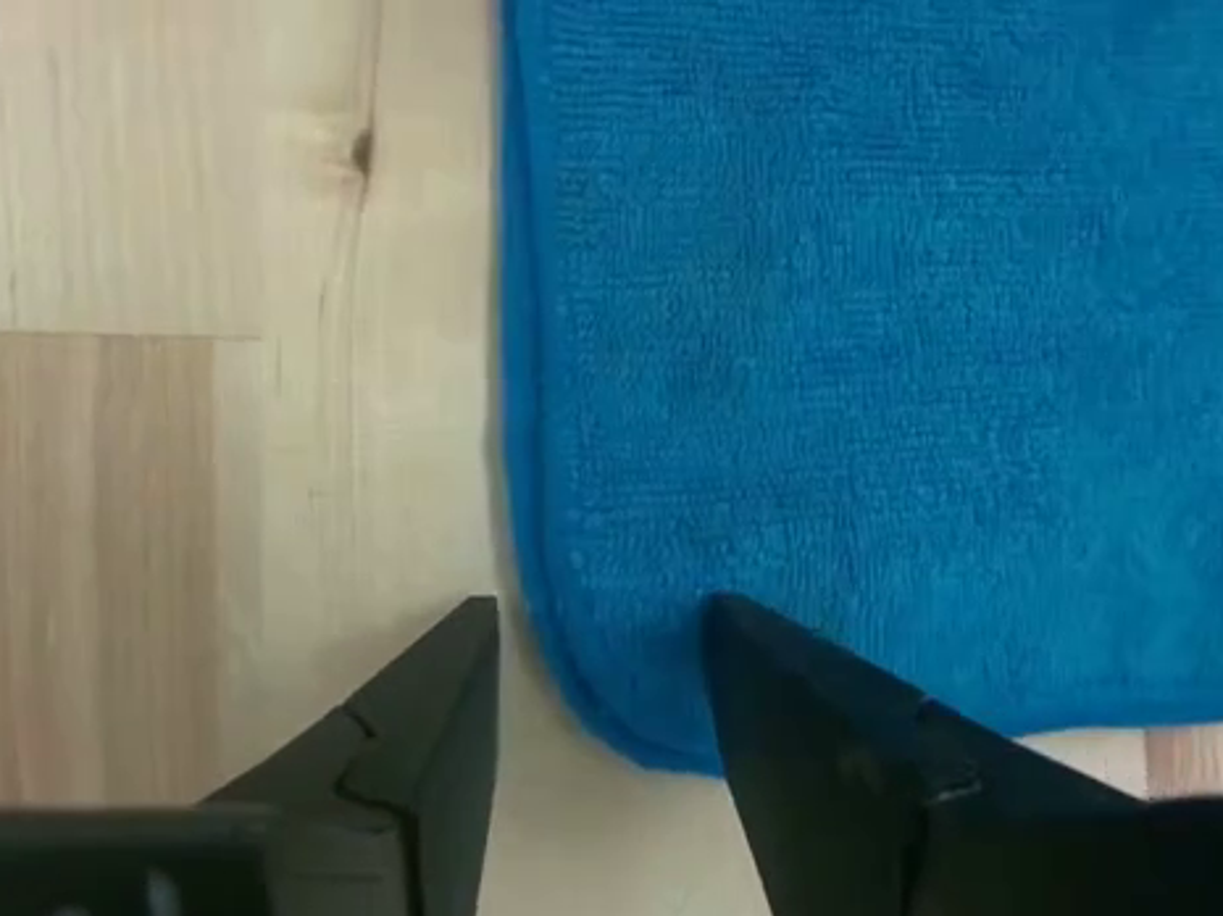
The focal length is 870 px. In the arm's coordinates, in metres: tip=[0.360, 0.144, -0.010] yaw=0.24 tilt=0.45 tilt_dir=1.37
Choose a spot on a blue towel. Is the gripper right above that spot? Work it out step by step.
Blue towel: at (929, 240)
Going straight down, the gripper lands at: (595, 619)
Offset right in the image ≈ 0.052 m
Offset up in the image ≈ 0.055 m
Image right, in the arm's axes = (cos(yaw), sin(yaw)) = (cos(0.24), sin(0.24)) = (0.971, 0.238)
Image up, in the arm's axes = (-sin(yaw), cos(yaw)) = (-0.238, 0.971)
Move = offset right × image right + offset up × image up = 0.052 × (0.971, 0.238) + 0.055 × (-0.238, 0.971) = (0.037, 0.066) m
New position = tip + move = (0.360, 0.144) + (0.037, 0.066) = (0.397, 0.210) m
Length of the move = √(0.037² + 0.066²) = 0.076 m
Lined up (within 0.02 m)? 0.076 ≥ 0.02, so no
